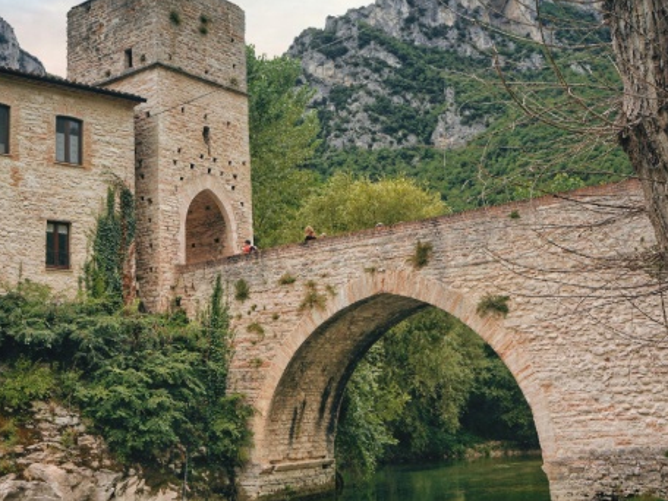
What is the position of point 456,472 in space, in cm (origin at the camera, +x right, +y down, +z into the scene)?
(415, 757, 2697)

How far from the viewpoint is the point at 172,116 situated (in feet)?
70.7

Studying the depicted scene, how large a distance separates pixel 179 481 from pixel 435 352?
11.7 m

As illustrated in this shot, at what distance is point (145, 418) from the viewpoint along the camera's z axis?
16.7 metres

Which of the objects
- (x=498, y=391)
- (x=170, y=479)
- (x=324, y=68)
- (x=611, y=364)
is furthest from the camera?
(x=324, y=68)

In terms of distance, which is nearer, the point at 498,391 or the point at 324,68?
the point at 498,391

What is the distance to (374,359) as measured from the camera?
82.6ft

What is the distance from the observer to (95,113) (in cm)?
2046

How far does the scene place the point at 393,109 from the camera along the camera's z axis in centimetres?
6776

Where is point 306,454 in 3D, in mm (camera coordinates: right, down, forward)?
(-689, 5108, 19624)

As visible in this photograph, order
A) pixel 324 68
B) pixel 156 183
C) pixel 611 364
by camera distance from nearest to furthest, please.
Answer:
1. pixel 611 364
2. pixel 156 183
3. pixel 324 68

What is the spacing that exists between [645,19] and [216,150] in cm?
1877

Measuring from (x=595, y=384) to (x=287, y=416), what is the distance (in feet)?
26.1

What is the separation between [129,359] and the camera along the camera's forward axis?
57.4 feet

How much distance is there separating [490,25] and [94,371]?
14586mm

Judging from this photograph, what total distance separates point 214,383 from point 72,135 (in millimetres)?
7443

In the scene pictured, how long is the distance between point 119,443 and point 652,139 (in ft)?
46.5

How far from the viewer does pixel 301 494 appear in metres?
19.2

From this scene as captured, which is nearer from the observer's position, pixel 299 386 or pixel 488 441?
pixel 299 386

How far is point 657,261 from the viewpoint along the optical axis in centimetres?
494

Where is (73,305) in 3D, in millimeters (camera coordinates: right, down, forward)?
(-6113, 1291, 18176)

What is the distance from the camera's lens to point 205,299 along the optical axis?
19.6 meters
